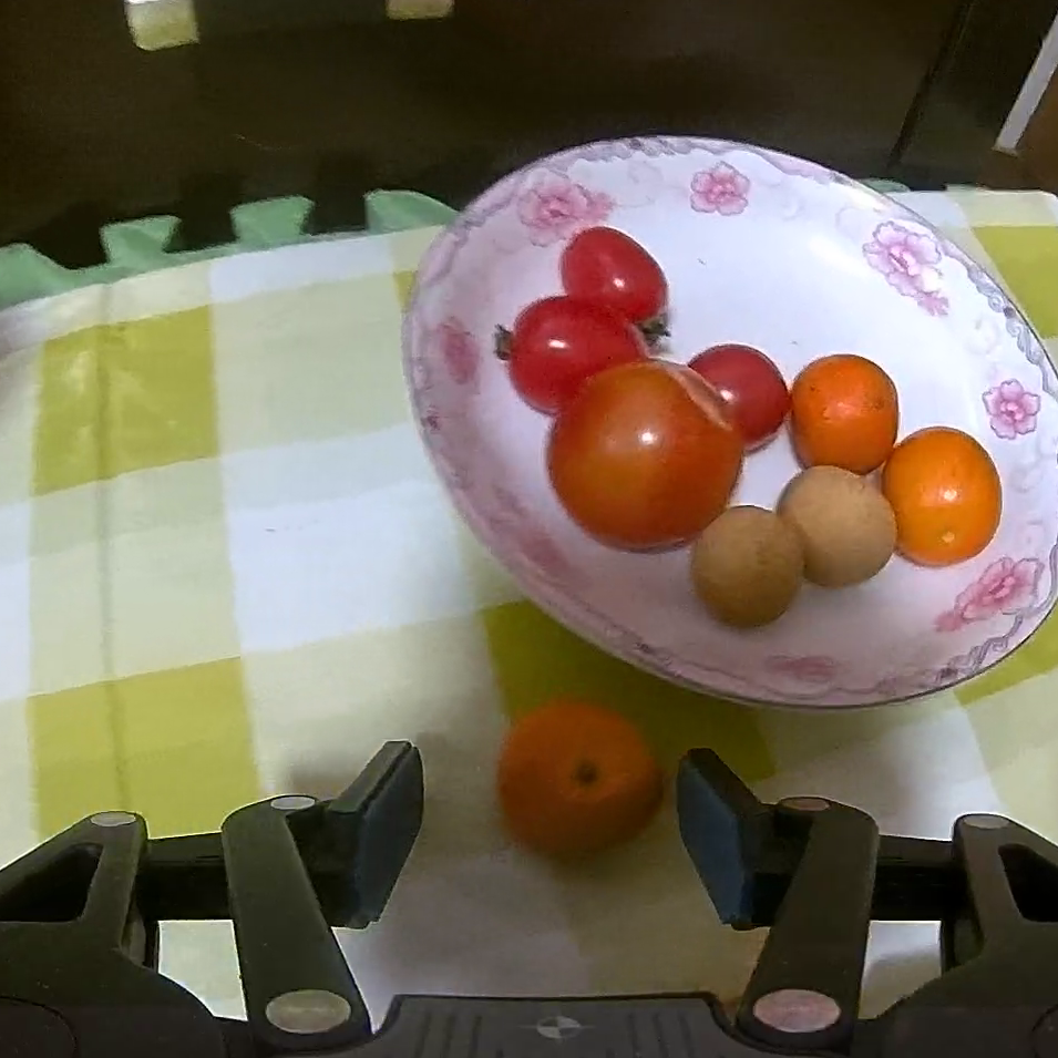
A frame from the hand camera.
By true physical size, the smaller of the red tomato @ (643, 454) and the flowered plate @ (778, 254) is the red tomato.
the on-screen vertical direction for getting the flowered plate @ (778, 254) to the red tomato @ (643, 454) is down
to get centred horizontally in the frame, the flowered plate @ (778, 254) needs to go left.
